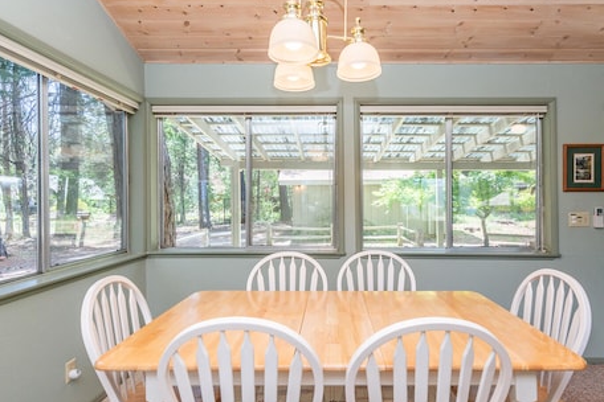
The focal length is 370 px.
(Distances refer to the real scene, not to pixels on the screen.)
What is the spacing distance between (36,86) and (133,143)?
39.1 inches

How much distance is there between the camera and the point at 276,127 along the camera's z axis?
10.4 feet

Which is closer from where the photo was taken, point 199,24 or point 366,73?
point 366,73

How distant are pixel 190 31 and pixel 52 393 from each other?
2.38 metres

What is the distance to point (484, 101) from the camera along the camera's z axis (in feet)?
9.50

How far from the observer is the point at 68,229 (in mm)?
2382

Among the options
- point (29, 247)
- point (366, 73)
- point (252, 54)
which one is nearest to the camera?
point (366, 73)

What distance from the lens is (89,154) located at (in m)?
2.60

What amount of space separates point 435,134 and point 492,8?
0.99 m

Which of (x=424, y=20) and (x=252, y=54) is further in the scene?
(x=252, y=54)

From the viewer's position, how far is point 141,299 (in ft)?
6.10

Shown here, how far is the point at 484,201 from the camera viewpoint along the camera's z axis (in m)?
3.03

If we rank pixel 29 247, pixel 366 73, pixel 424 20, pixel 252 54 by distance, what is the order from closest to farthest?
pixel 366 73 → pixel 29 247 → pixel 424 20 → pixel 252 54

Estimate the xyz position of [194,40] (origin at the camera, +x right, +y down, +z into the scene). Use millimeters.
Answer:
(-782, -1187, 2834)

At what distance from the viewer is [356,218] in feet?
9.81

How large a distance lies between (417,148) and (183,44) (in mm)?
2004

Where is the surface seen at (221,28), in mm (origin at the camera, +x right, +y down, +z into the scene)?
(-551, -1216, 2690)

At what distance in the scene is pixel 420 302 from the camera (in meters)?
1.90

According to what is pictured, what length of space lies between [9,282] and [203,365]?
1441 millimetres

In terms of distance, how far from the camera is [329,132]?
313cm

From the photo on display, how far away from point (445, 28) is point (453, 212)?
142 centimetres

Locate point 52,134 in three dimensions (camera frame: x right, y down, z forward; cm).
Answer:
(-141, -38, 225)
